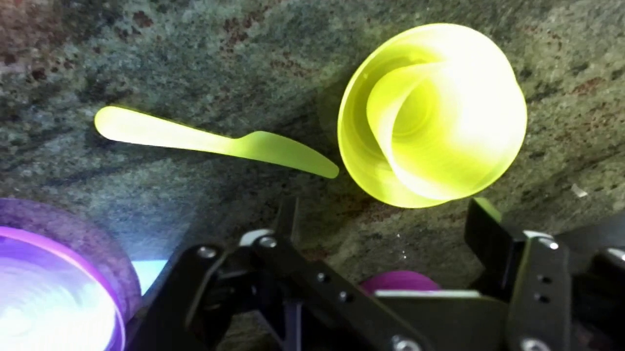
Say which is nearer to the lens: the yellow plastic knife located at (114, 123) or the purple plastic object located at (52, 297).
yellow plastic knife
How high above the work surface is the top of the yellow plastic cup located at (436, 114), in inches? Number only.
3.5
